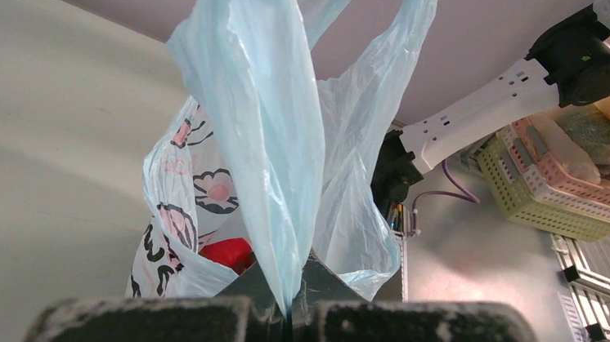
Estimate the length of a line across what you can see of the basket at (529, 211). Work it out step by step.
True span ≈ 30.9 cm
Edge pixels: (478, 157), (592, 240)
Span in pixels = √((592 - 478)² + (240 - 157)²) = 141 px
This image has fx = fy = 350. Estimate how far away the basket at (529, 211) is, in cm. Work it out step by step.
Depth = focal length · true span / span in pixels = 350 · 30.9 / 141 = 76.7 cm
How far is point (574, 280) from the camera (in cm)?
69.8
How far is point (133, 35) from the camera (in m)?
0.712
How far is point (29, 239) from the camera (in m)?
0.412
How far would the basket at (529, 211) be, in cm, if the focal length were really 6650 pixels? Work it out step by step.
Depth = focal length · true span / span in pixels = 6650 · 30.9 / 141 = 1457.3 cm
